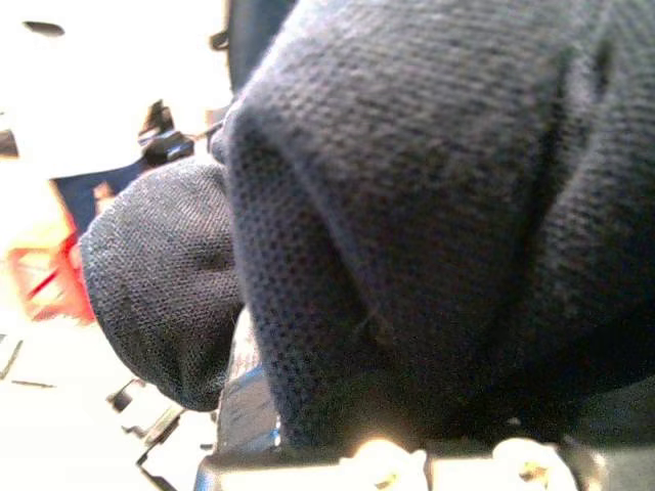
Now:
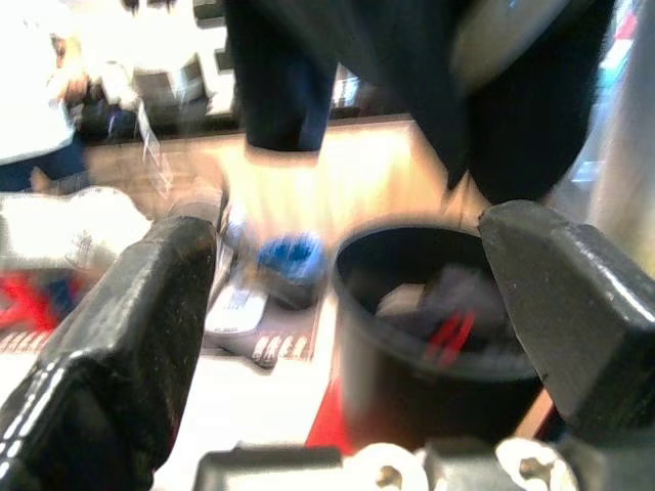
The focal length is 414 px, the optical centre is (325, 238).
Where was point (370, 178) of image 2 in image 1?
hidden
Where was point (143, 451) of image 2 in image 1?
on the gripper
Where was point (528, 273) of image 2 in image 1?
on the gripper
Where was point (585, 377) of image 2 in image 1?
on the gripper
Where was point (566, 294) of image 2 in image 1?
on the gripper
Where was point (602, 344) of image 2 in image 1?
on the gripper
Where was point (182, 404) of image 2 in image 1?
on the gripper
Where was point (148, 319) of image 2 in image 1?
on the gripper
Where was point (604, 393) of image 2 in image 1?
on the gripper
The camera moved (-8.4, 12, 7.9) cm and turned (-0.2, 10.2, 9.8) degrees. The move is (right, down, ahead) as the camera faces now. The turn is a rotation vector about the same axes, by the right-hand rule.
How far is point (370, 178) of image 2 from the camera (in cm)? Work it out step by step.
Same point in image 1: hidden, so can't triangulate
Depth ≈ 120.0 cm
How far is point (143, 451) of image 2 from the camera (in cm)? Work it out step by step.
Same point in image 1: it moves with the camera, so can't triangulate
Depth ≈ 6.4 cm
